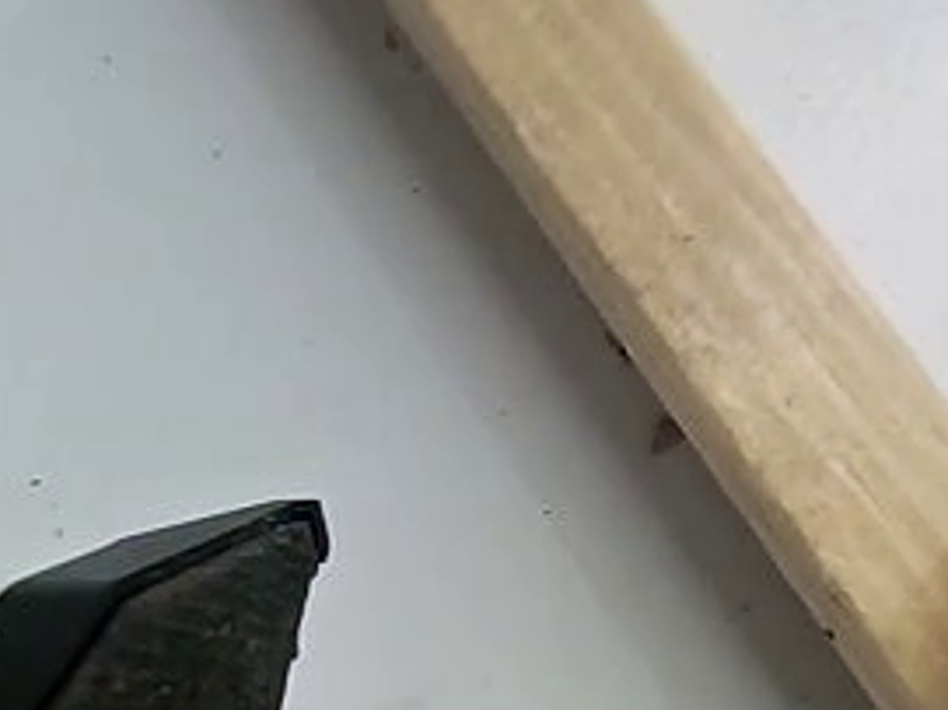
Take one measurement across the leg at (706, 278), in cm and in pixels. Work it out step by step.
True size: about 2.3 cm
Edge pixels: (620, 340), (802, 211)
Size in the image = sqrt((802 - 620)^2 + (340 - 211)^2) = 223 px
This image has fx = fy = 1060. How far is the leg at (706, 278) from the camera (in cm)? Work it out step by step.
Distance from the camera = focal length * true size / size in the image = 1060 * 2.3 / 223 = 10.9 cm
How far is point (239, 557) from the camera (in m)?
0.09
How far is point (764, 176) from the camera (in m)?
0.11
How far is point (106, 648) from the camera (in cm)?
6.6
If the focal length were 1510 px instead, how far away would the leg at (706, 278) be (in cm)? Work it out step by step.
Distance from the camera = focal length * true size / size in the image = 1510 * 2.3 / 223 = 15.6 cm
